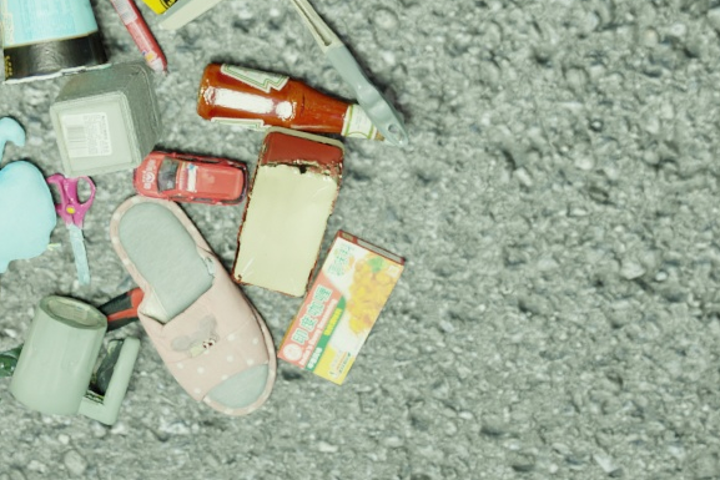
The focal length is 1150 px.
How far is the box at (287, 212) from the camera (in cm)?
114.8
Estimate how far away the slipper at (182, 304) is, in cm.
122.4
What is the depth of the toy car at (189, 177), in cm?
118.2
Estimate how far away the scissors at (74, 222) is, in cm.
124.6
